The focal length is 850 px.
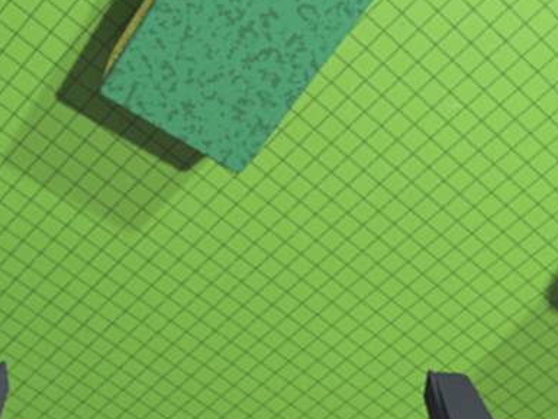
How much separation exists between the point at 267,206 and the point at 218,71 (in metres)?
0.089

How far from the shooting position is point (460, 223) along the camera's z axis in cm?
37.5

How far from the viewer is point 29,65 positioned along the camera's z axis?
328 mm

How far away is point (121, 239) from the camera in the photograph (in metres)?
0.372

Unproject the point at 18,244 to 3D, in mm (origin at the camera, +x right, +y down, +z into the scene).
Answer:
(-115, 15, 370)

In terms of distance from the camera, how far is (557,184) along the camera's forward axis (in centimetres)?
36.7

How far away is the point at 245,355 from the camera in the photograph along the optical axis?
0.408 metres

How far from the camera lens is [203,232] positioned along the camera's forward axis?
1.219 ft

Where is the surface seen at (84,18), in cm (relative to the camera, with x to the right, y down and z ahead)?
(-7.5, -7.4, 31.9)

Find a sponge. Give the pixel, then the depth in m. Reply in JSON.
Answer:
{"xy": [245, 13], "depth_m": 0.282}

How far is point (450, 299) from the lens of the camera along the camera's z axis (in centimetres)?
39.6

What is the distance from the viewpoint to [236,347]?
0.405m
